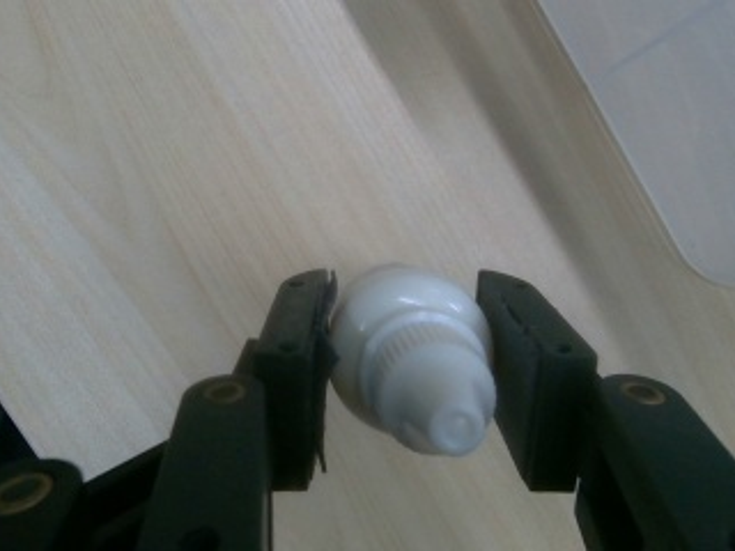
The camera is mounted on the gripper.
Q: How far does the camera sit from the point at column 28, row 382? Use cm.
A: 15.2 centimeters.
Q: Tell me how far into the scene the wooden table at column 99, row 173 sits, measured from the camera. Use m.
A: 0.153 meters.
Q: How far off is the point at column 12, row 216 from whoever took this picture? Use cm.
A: 15.0 centimeters.
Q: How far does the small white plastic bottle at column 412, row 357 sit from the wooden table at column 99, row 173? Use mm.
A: 126 millimeters.
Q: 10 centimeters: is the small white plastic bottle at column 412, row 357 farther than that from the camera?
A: No.
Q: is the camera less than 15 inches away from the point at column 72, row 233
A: Yes.
